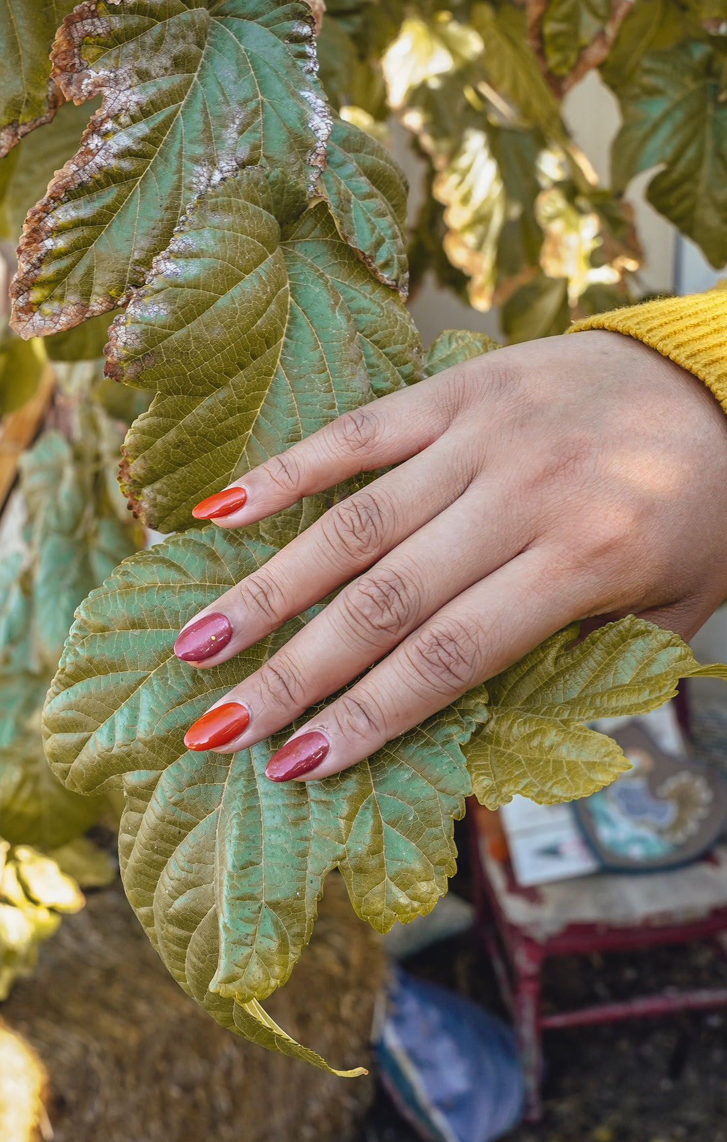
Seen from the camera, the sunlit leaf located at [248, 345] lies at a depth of 28.2 cm.
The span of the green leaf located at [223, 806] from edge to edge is 9.8 cm.
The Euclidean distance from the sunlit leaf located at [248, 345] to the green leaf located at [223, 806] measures 10.4 cm.
